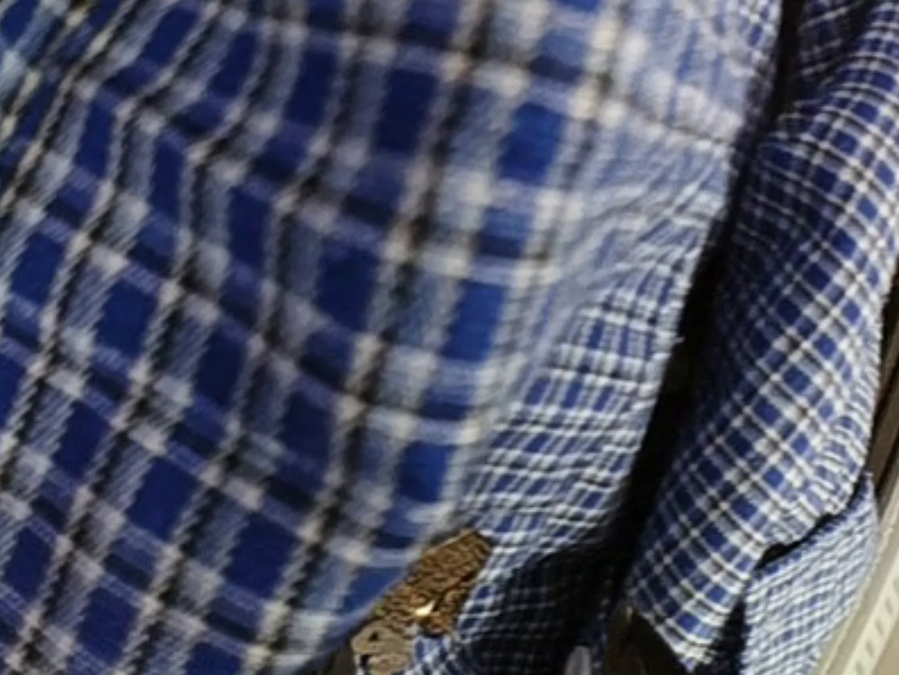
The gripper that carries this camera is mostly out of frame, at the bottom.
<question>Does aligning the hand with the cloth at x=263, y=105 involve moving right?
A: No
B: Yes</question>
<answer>A</answer>
